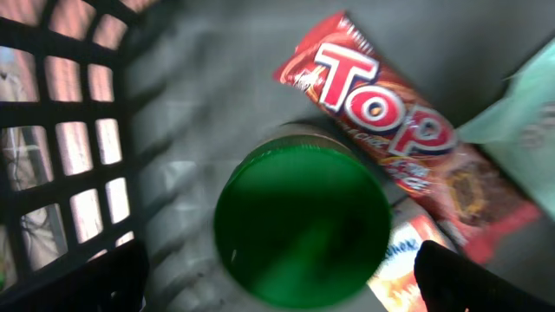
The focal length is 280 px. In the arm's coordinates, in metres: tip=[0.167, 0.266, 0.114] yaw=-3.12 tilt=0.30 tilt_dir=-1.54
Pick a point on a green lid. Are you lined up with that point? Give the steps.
Green lid: at (303, 217)
Spot straight below the gripper: (276, 250)
Offset right in the picture: about 0.009 m
Offset up in the picture: about 0.012 m
Picture right, in the arm's axes = (cos(yaw), sin(yaw)) = (cos(-3.12), sin(-3.12)) = (-1.000, -0.022)
Picture up, in the arm's axes = (-sin(yaw), cos(yaw)) = (0.022, -1.000)
Move = offset right * picture right + offset up * picture up = 0.009 * (-1.000, -0.022) + 0.012 * (0.022, -1.000) = (-0.009, -0.012) m
New position = tip + move = (0.167, 0.266) + (-0.009, -0.012) = (0.158, 0.254) m
Distance to move = sqrt((-0.009)^2 + (-0.012)^2) = 0.015 m
Lined up (within 0.02 m)? 0.015 < 0.02, so yes
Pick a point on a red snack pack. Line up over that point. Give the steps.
Red snack pack: at (479, 208)
Spot straight below the gripper: (276, 250)
Offset right in the picture: about 0.121 m
Offset up in the picture: about -0.009 m, ignoring height (the point only appears above the landing spot because of the viewpoint)
Picture right, in the arm's axes = (cos(yaw), sin(yaw)) = (cos(-3.12), sin(-3.12)) = (-1.000, -0.022)
Picture up, in the arm's axes = (-sin(yaw), cos(yaw)) = (0.022, -1.000)
Move = offset right * picture right + offset up * picture up = 0.121 * (-1.000, -0.022) + (-0.009) * (0.022, -1.000) = (-0.121, 0.006) m
New position = tip + move = (0.167, 0.266) + (-0.121, 0.006) = (0.046, 0.272) m
Distance to move = sqrt((-0.121)^2 + 0.006^2) = 0.121 m
Lined up already (within 0.02 m)? 0.121 >= 0.02, so no
